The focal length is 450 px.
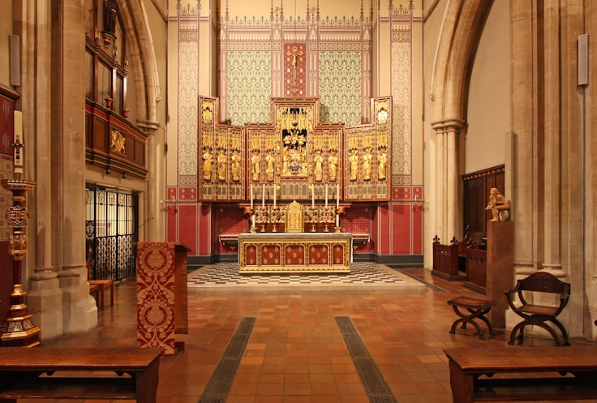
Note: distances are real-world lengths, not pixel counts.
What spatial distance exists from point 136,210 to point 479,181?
9028 mm

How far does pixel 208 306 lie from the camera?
788cm

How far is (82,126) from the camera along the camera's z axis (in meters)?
6.21

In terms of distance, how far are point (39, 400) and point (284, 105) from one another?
1070 centimetres

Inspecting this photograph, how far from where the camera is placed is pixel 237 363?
484 cm

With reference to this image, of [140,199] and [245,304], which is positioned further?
[140,199]

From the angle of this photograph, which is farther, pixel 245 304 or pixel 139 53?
pixel 139 53

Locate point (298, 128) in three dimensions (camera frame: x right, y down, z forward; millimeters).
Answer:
(-13, -2208, 13478)

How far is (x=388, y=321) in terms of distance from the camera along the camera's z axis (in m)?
6.67

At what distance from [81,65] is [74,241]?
8.00 feet

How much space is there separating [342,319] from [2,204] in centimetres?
478

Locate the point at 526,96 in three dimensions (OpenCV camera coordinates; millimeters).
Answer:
(3094, -1438, 6084)

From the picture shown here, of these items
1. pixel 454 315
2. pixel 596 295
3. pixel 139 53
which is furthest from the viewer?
pixel 139 53

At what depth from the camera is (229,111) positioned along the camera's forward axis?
1440cm

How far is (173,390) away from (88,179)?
216 inches

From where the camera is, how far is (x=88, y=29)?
9.33 metres

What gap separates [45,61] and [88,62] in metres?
3.68

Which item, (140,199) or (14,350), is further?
(140,199)

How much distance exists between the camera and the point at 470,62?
39.0 feet

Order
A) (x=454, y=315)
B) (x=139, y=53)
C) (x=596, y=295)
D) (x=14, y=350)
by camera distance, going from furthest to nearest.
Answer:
(x=139, y=53) > (x=454, y=315) > (x=596, y=295) > (x=14, y=350)

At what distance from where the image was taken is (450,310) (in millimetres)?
7507

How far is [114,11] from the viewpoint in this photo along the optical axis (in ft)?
34.3

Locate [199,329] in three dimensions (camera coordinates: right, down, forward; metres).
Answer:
(-1.36, 1.76, 6.25)
